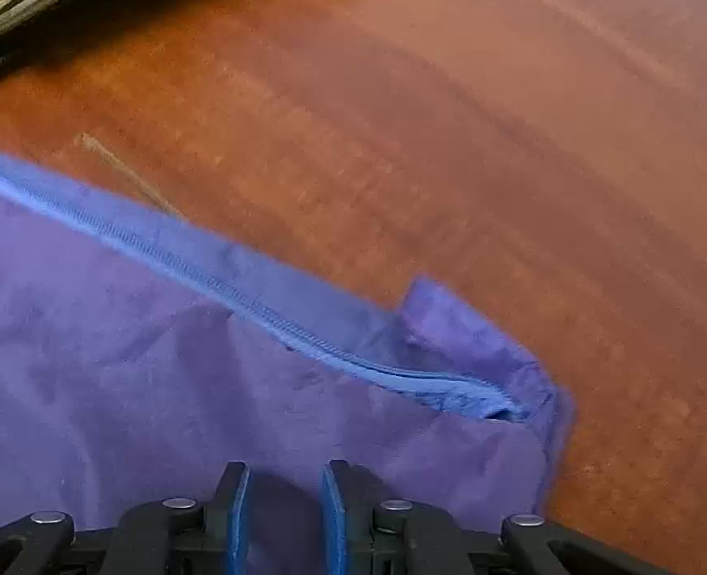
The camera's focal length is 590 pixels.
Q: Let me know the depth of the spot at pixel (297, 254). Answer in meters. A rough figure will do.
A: Approximately 0.22 m.
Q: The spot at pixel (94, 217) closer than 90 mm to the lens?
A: no
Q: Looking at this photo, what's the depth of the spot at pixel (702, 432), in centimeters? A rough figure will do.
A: Roughly 19 cm from the viewpoint.
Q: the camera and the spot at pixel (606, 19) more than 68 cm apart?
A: no
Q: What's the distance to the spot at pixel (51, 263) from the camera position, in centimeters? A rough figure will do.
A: The spot at pixel (51, 263) sits about 20 cm away.
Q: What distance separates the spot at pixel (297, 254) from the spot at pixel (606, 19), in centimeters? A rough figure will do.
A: About 23 cm apart.
